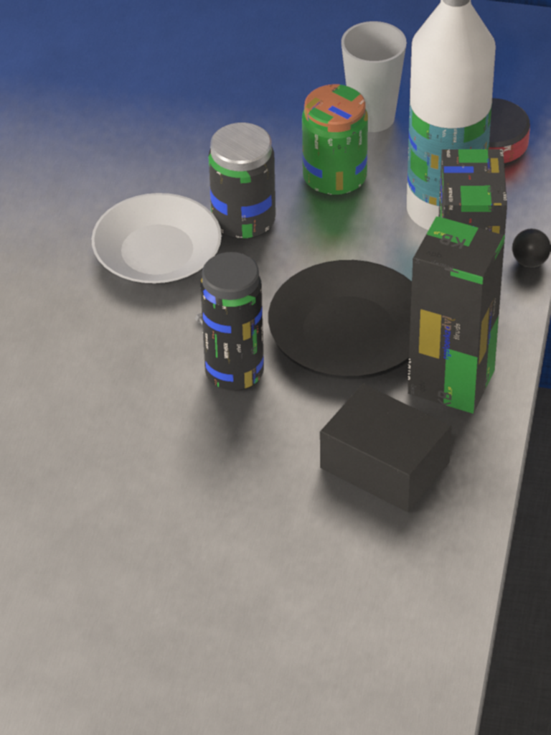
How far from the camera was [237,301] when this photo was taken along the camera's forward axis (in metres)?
2.373

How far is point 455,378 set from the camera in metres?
2.417

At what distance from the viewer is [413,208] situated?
2.630m

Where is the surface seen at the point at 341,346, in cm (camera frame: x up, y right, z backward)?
(2.3, 7.0, -250.7)

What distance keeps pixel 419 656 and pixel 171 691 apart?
237 mm

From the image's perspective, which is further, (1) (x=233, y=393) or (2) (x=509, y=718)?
(2) (x=509, y=718)

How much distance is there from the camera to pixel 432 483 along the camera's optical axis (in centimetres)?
237.9

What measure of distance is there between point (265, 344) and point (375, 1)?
600 millimetres

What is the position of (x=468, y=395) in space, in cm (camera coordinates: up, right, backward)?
(-2.8, 19.9, -242.6)

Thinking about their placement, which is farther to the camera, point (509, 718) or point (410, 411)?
point (509, 718)

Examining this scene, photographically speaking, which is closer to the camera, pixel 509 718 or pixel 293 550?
pixel 293 550

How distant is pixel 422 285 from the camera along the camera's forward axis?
2340 mm

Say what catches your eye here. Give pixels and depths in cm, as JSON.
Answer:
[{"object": "ball", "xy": [531, 247], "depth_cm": 255.9}]

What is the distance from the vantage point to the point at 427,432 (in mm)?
2350

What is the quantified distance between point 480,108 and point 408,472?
435 mm

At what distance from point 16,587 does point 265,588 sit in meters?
0.243

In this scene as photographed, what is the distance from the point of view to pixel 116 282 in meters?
2.584

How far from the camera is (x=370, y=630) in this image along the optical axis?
7.401 feet
